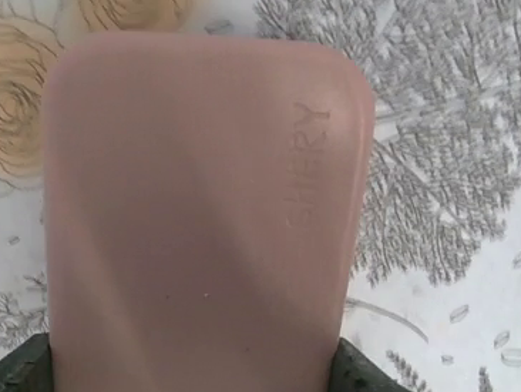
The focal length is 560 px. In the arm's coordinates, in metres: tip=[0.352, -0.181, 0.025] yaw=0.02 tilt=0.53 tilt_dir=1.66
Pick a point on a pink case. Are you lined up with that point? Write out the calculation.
Pink case: pixel (205, 160)
Spot straight below the gripper: (189, 348)
Error right in the image ≈ 0.004 m
Error up in the image ≈ 0.053 m
Image right, in the arm's axes = (cos(yaw), sin(yaw)) = (cos(0.02), sin(0.02)) = (1.000, 0.020)
Image up, in the arm's axes = (-sin(yaw), cos(yaw)) = (-0.020, 1.000)
Move = error right × image right + error up × image up = 0.004 × (1.000, 0.020) + 0.053 × (-0.020, 1.000) = (0.003, 0.053) m
New position = tip + move = (0.352, -0.181) + (0.003, 0.053) = (0.355, -0.128) m
Distance to move = √(0.003² + 0.053²) = 0.053 m
Lined up (within 0.02 m)? 0.053 ≥ 0.02, so no
